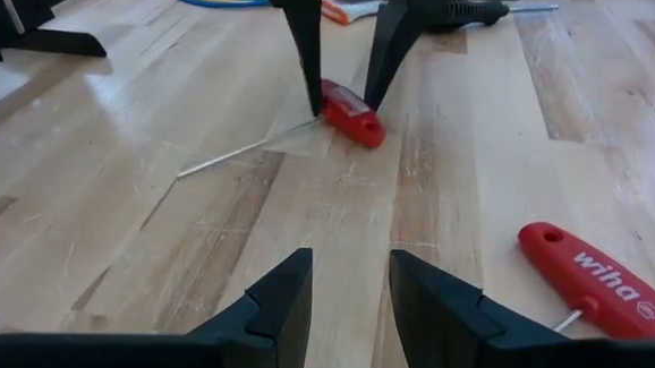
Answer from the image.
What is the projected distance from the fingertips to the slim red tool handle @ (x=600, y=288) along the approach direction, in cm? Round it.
~3 cm

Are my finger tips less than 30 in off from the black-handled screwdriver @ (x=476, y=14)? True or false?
True

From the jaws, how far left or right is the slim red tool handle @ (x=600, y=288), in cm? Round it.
Right by 10 cm

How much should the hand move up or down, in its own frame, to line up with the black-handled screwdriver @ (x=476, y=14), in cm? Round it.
Up by 10 cm

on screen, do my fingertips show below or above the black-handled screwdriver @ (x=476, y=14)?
Below

